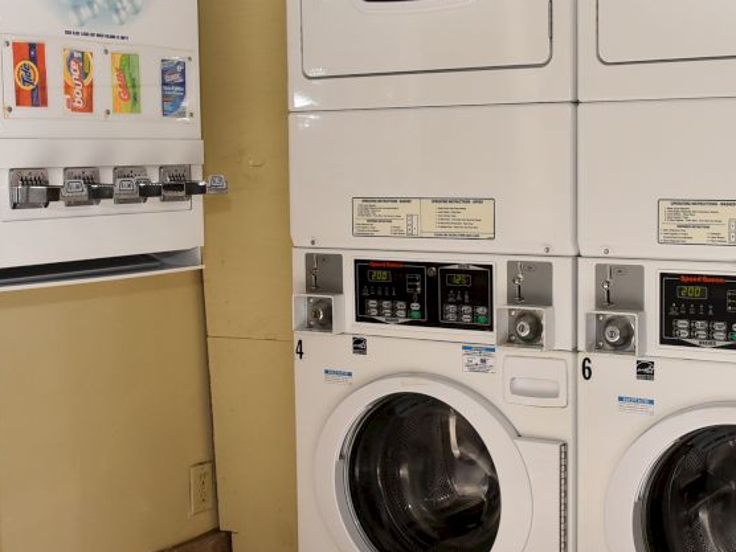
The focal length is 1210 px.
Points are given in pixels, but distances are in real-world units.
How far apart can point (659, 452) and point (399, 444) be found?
0.72m

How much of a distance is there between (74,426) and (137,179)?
63 cm

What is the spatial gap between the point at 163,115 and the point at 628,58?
3.52 feet

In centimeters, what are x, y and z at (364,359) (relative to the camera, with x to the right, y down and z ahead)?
(0, 20, 286)

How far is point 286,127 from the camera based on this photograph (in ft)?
10.3

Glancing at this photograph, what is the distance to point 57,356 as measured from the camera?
9.53 ft

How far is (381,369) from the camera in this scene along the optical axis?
2837mm

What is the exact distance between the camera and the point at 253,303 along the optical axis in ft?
10.5

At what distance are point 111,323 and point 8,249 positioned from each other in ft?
1.82

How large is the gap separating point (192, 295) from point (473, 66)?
106cm

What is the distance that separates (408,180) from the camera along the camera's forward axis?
2.76 m

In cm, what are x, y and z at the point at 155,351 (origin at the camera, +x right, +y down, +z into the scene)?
(-53, 19, 317)

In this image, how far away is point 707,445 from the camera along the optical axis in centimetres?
248

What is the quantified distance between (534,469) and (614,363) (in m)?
0.31

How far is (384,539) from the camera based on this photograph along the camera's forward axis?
2941 millimetres

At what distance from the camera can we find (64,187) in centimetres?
259

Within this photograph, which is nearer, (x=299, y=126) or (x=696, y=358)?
(x=696, y=358)

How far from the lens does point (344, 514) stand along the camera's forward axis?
9.60 ft

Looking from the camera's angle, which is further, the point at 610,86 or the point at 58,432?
the point at 58,432

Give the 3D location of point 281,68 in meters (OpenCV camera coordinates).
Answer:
(-0.22, -0.53, 3.12)
